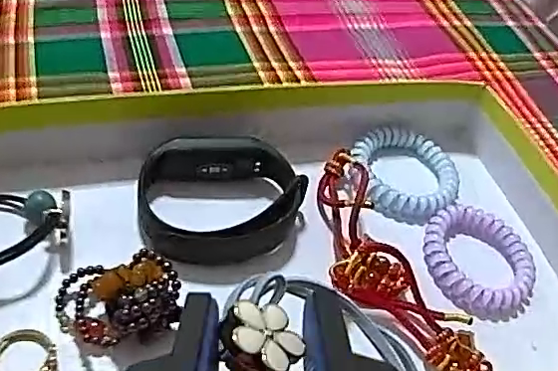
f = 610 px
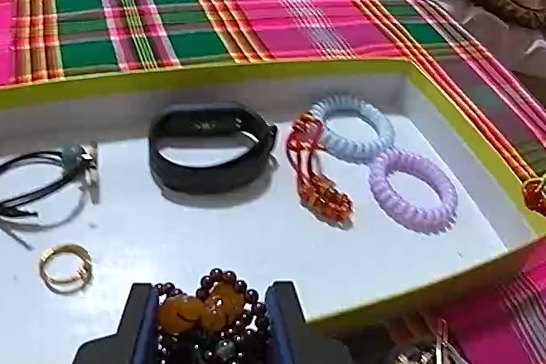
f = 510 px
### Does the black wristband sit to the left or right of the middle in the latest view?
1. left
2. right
1.

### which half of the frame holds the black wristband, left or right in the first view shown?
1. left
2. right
1.

